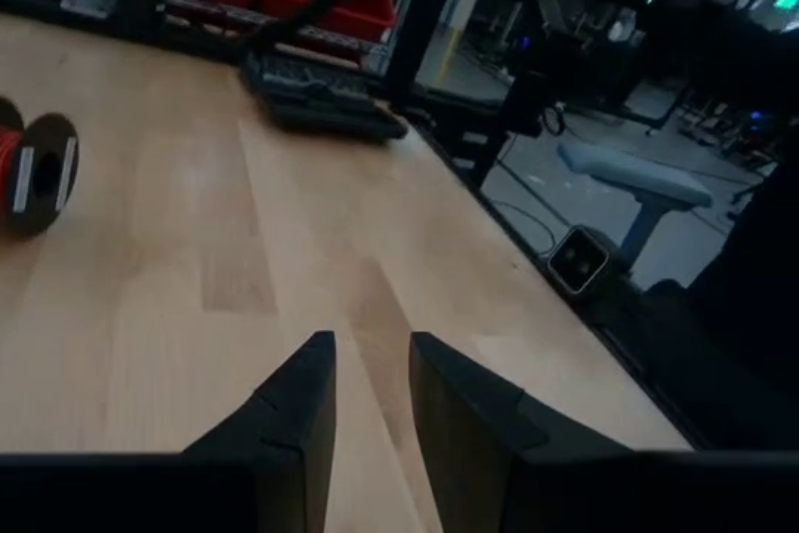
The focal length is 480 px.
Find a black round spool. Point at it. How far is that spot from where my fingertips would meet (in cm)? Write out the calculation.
Where the fingertips would meet: at (373, 354), depth ≈ 11.0 cm
Black round spool: at (37, 187), depth ≈ 25.1 cm
Forward = object depth − fingertip depth = 25.1 − 11.0 = 14.1 cm
Right of the fingertips ≈ -16.4 cm
Down from the fingertips ≈ -6.3 cm
Straight-line distance = √(forward² + right² + down²) = √(14.1² + (-16.4)² + (-6.3)²) = 22.5 cm
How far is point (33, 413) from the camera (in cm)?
19.1
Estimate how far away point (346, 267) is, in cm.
33.8
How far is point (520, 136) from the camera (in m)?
0.815
